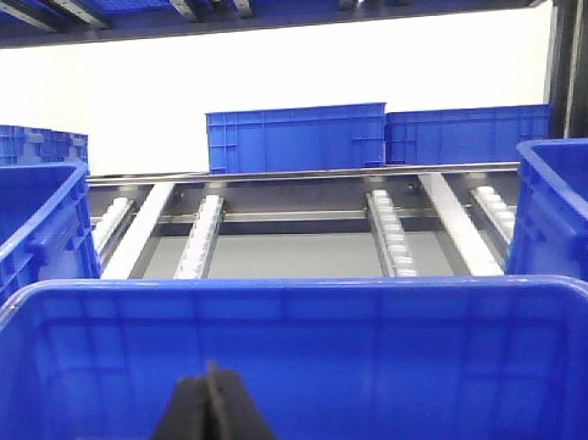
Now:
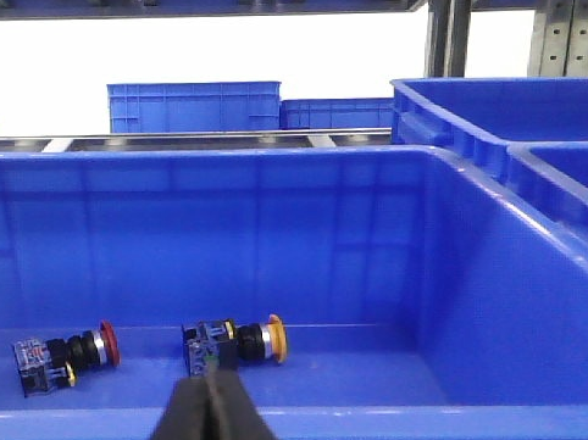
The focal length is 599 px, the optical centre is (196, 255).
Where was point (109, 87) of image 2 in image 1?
[207, 115]
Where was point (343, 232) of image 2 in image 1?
[472, 362]
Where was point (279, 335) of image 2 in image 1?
out of view
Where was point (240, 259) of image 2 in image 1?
[357, 383]
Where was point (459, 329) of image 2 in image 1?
out of view
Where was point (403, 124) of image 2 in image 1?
[533, 202]
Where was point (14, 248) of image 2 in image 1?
[128, 366]
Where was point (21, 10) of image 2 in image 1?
[121, 31]
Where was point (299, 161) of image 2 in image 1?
[423, 294]
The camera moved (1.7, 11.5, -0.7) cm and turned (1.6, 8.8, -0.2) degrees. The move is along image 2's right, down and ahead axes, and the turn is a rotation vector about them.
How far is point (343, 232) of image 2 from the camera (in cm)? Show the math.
Match in image 1: (472, 362)
Lens distortion: small
With the camera's turn undone = (472, 362) rotated by (-1.6, -8.8, 0.2) degrees = (368, 374)
Shift in y = 374 - 232 = 142 px
Pixels from centre = 374 - 255 = 119 px
Depth = (focal length * move down - pixels from centre * move ahead) / shift = (599 * 11.5 - 119 * (-0.7)) / 142 = (6888.5 - (-83.3)) / 142 = 6971.8 / 142 = 49.1 cm
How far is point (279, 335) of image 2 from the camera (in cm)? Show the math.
Match in image 1: out of view, so can't triangulate
Depth ≈ 47.4 cm
